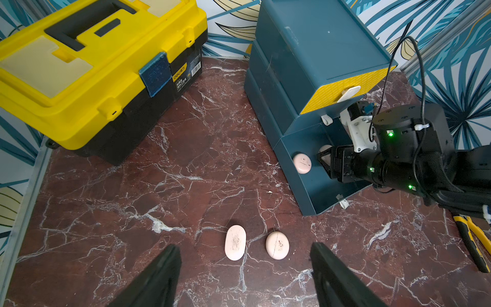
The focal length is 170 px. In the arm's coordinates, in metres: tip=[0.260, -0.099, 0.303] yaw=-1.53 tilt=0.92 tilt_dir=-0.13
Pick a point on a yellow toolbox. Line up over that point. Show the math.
Yellow toolbox: pixel (108, 59)
Spot straight below the gripper: (215, 241)
Gap right in the image ≈ -0.188 m
Gap up in the image ≈ 0.239 m
Image right, in the arm's axes = (cos(yaw), sin(yaw)) = (cos(-1.53), sin(-1.53)) = (0.041, -0.999)
Image up, in the arm's axes = (-sin(yaw), cos(yaw)) = (0.999, 0.041)
Move = gap right · image right + gap up · image up = -0.188 · (0.041, -0.999) + 0.239 · (0.999, 0.041) = (0.231, 0.198) m
Target = tip + move = (0.260, -0.099) + (0.231, 0.198) = (0.491, 0.099) m
Length of the move = √(0.231² + 0.198²) = 0.304 m
Lined up to begin with (within 0.02 m)? 0.304 ≥ 0.02, so no
